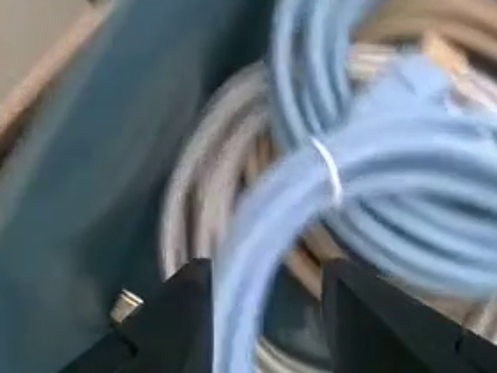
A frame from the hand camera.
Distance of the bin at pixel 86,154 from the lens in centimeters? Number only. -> 13.2
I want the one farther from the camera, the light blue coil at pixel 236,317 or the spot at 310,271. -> spot at 310,271
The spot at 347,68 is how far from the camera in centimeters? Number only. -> 18.7
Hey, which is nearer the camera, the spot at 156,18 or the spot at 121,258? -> spot at 156,18
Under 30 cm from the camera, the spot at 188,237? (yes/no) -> Yes.
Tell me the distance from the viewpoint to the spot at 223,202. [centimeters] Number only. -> 19.7
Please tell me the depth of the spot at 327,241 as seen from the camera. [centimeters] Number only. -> 18.5
